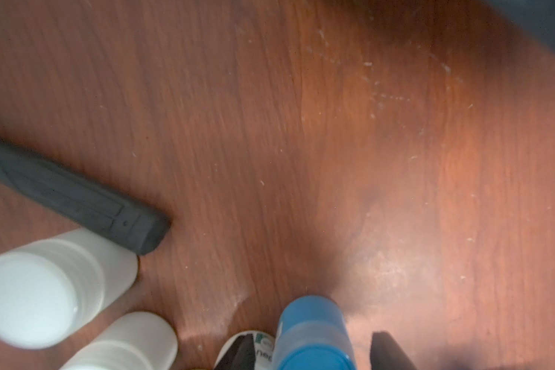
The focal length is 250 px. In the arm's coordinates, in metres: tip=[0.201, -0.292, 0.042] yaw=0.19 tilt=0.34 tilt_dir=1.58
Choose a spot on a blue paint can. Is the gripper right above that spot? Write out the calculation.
Blue paint can: pixel (314, 369)
Going straight down, the gripper lands at: (315, 342)
Offset right in the picture ≈ 0.000 m
Offset up in the picture ≈ -0.007 m
Picture right, in the arm's axes = (cos(yaw), sin(yaw)) = (cos(0.19), sin(0.19)) = (0.982, 0.189)
Picture up, in the arm's axes = (-sin(yaw), cos(yaw)) = (-0.189, 0.982)
Move = offset right · picture right + offset up · picture up = 0.000 · (0.982, 0.189) + (-0.007) · (-0.189, 0.982) = (0.001, -0.007) m
Goal = tip + move = (0.201, -0.292) + (0.001, -0.007) = (0.202, -0.299) m
Length of the move = √(0.001² + (-0.007)²) = 0.007 m
Lined up (within 0.02 m)? 0.007 < 0.02, so yes
